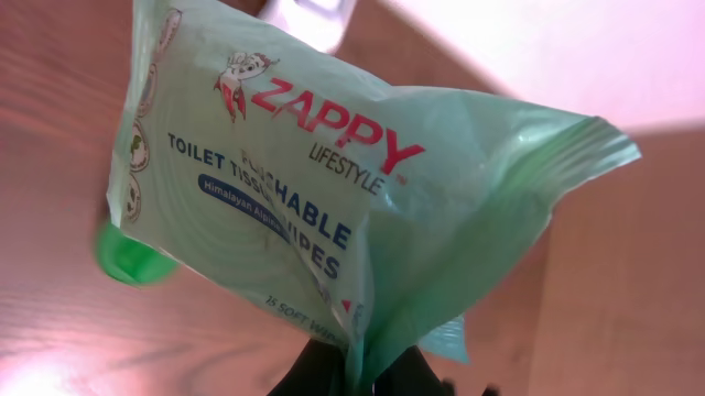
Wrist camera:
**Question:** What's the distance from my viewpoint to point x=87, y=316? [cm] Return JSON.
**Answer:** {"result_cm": 34.0}

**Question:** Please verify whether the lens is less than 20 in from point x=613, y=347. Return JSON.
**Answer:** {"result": false}

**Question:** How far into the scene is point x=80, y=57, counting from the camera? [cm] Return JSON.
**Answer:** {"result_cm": 32.8}

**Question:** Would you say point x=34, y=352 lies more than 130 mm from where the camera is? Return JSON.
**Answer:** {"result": true}

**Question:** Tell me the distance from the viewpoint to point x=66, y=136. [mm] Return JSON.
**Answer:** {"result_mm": 325}

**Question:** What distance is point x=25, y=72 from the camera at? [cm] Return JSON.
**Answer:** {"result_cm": 30.7}

